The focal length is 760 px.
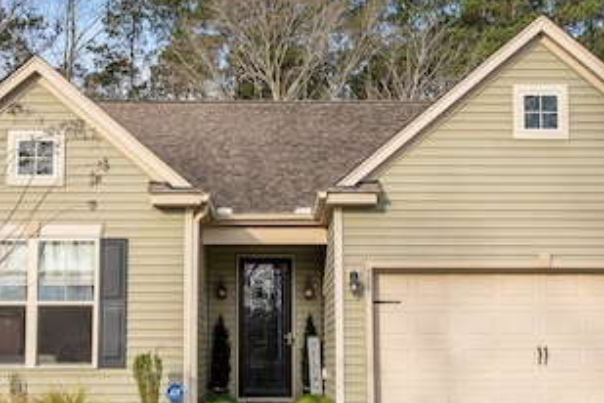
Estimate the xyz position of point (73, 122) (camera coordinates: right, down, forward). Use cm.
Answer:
(-318, -109, 1063)

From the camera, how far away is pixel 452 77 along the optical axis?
26.0 metres

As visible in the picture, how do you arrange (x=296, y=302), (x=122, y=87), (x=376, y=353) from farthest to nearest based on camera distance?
(x=122, y=87) > (x=296, y=302) > (x=376, y=353)

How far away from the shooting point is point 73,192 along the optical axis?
34.9ft

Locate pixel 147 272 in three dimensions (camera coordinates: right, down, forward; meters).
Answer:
(-2.15, 1.00, 10.49)

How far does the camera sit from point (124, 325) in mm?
10267

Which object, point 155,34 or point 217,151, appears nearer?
point 217,151

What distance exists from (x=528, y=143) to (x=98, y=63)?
66.7 feet

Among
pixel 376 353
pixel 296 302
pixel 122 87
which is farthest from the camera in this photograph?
pixel 122 87

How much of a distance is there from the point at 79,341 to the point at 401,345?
174 inches

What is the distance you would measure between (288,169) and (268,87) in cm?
1406

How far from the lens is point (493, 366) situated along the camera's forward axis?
1017cm

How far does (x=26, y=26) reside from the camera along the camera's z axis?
75.5 ft

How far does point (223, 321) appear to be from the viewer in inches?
482

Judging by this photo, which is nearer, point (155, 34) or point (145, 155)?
point (145, 155)

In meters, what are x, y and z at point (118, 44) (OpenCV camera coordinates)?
(-6.76, -5.74, 28.39)

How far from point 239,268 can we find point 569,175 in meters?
5.32

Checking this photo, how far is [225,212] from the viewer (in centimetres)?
1126

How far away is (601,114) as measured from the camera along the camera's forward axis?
10.8m

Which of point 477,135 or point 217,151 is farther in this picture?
point 217,151

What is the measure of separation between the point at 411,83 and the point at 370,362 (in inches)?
702

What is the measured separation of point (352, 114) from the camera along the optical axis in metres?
15.5

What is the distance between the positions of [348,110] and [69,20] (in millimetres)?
12928
